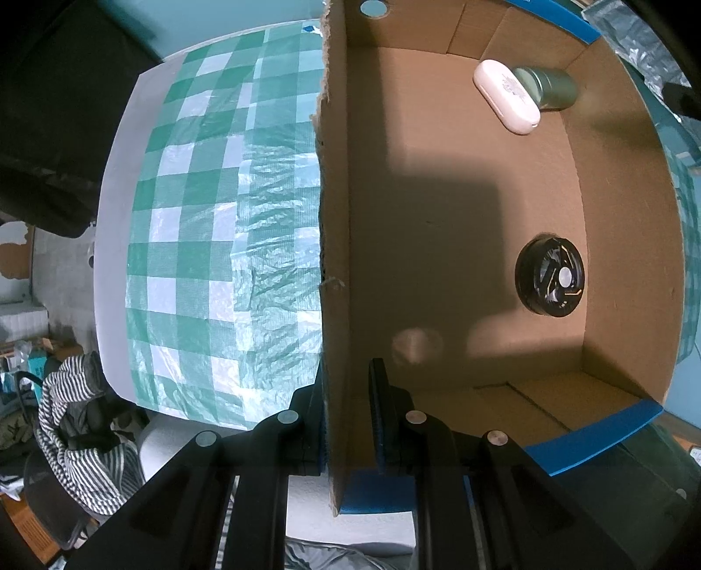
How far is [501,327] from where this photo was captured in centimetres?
17.3

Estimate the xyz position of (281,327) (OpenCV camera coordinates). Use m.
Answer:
(-0.045, 0.022, 0.179)

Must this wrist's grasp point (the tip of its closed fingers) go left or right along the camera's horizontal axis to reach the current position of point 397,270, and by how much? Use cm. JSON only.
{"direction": "right", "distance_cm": 3.2}

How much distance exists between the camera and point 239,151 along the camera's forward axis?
0.172 metres

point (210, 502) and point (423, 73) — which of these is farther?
point (423, 73)

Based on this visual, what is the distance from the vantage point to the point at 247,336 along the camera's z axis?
18.0 centimetres

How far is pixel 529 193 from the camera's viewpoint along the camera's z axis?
0.165 metres

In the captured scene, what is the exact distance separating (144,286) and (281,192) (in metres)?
0.141

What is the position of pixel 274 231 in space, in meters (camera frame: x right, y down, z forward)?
(-0.050, -0.043, 0.175)

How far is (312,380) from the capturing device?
7.12 inches

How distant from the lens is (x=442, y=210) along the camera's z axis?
0.554 feet

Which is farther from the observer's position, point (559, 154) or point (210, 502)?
point (559, 154)

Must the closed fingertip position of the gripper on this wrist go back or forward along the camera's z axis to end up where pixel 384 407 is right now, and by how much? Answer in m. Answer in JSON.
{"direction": "back", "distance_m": 0.046}

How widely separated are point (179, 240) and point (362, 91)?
0.183 metres

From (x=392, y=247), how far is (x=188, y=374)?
18.6 centimetres

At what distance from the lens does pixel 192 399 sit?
0.608ft

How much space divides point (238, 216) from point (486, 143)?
0.196 m

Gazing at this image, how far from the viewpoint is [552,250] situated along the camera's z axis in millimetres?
142

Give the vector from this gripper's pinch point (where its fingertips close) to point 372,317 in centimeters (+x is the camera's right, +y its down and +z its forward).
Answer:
(1.6, -2.0, 4.4)

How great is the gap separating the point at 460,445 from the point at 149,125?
331mm

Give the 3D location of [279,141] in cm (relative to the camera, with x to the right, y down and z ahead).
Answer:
(-5.1, -11.3, 17.0)

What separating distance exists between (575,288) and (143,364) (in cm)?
35.7

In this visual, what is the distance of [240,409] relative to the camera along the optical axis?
184 millimetres

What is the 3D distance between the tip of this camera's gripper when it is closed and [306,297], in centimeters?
6.4
